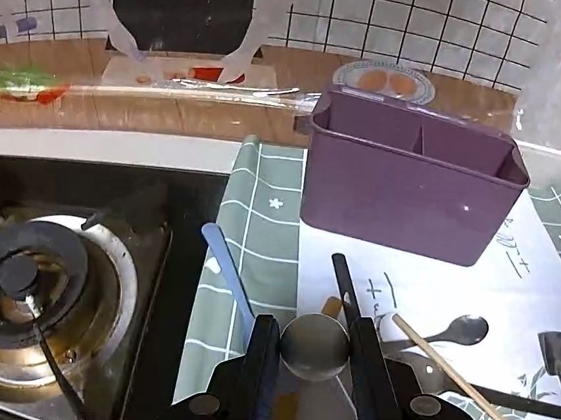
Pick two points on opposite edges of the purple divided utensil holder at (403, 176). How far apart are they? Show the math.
Physical span ≈ 13.2 cm
Opposite edges: (393, 247), (429, 111)
Apparent span = √((429 − 393)² + (247 − 111)²) = 141 px
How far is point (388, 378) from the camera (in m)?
0.08
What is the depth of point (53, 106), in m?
0.42
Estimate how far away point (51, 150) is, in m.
0.40
